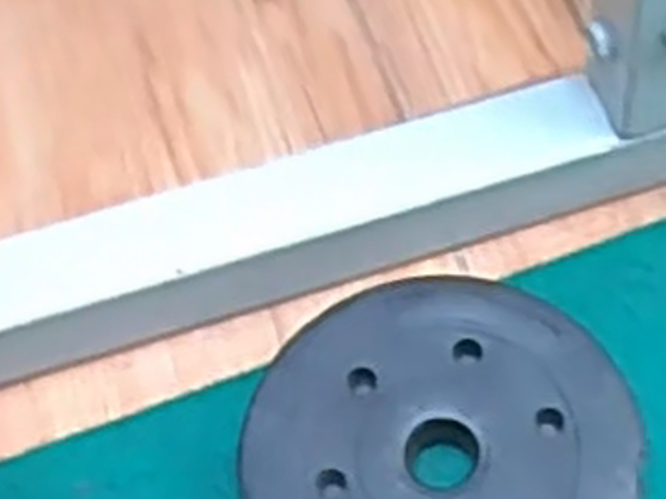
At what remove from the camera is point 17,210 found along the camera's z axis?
0.74 metres

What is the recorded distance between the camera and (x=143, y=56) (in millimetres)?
789

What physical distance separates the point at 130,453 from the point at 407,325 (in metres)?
0.14

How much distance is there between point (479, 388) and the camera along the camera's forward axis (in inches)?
23.93

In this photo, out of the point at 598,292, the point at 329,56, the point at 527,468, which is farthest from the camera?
the point at 329,56

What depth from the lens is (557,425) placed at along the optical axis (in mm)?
599

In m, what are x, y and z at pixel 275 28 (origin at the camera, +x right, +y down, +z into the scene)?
(-0.033, -0.127, 0.791)

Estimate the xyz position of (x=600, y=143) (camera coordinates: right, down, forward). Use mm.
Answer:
(130, -51, 658)

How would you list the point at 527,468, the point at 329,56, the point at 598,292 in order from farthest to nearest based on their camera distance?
the point at 329,56, the point at 598,292, the point at 527,468

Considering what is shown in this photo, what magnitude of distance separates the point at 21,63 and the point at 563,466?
39.8 centimetres

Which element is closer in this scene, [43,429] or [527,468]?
[527,468]

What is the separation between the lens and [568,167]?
0.66 m

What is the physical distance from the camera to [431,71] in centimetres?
76.5

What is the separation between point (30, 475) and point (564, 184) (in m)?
0.29

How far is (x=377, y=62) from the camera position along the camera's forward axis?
770 mm

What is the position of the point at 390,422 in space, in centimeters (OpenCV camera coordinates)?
(2.5, 7.6, 60.2)

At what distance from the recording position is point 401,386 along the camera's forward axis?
610mm

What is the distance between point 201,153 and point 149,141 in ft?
0.10

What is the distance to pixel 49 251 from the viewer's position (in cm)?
69.5

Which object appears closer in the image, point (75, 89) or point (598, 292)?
point (598, 292)

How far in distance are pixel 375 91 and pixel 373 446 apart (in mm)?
236
